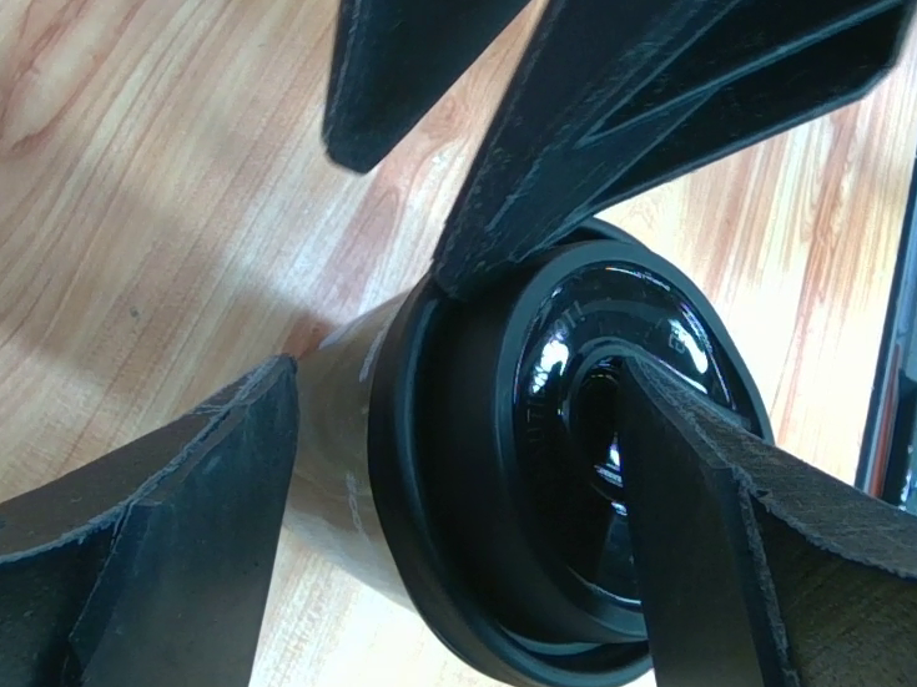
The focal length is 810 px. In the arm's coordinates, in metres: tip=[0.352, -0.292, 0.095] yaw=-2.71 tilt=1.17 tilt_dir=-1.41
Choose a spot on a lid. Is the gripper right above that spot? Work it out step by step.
Lid: at (510, 444)
Where the gripper would land: (454, 385)
Gap right in the picture ≈ -0.003 m
Gap up in the picture ≈ -0.011 m
Picture right, in the arm's axes = (cos(yaw), sin(yaw)) = (cos(-2.71), sin(-2.71)) = (-0.908, -0.418)
Picture up, in the arm's axes = (-sin(yaw), cos(yaw)) = (0.418, -0.908)
Move = gap right × picture right + gap up × picture up = -0.003 × (-0.908, -0.418) + (-0.011) × (0.418, -0.908) = (-0.002, 0.011) m
New position = tip + move = (0.352, -0.292) + (-0.002, 0.011) = (0.350, -0.281) m
Length of the move = √((-0.002)² + 0.011²) = 0.011 m
Lined up (within 0.02 m)? 0.011 < 0.02, so yes
